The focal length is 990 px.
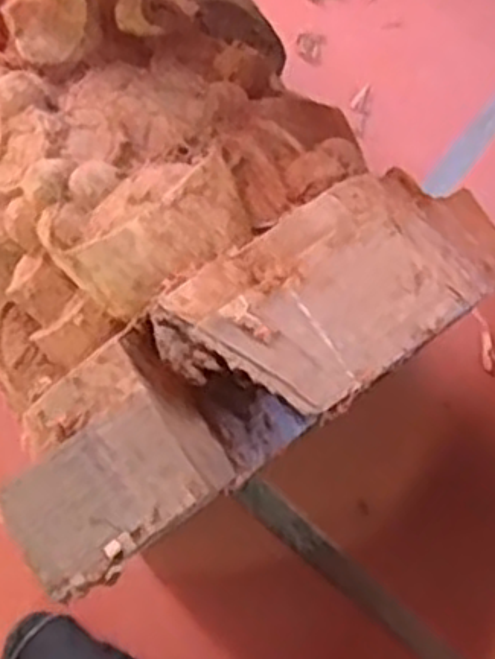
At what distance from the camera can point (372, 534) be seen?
629 mm

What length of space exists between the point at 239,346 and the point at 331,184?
0.079 m

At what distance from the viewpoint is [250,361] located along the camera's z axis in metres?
0.346

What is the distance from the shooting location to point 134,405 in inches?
13.43

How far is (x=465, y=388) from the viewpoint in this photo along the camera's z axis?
2.099ft

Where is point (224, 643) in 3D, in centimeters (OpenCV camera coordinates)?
(-1.4, 18.8, 61.3)

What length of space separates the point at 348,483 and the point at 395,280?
30.4cm

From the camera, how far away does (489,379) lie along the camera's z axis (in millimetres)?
639

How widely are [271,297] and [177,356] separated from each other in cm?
4.0

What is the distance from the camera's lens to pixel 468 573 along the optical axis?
0.625 meters

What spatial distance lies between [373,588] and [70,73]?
375 millimetres

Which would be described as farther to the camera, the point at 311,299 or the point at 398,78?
the point at 398,78

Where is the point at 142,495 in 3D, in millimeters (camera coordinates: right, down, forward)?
(-36, 56, 338)

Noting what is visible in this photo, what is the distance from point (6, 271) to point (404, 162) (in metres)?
0.359

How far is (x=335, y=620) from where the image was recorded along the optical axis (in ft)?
2.071

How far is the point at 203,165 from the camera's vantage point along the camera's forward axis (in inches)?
14.33

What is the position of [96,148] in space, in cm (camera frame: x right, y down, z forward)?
(-5.9, -7.1, 38.0)

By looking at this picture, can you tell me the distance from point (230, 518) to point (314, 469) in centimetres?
6.1

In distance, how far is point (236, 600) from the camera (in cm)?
62.1
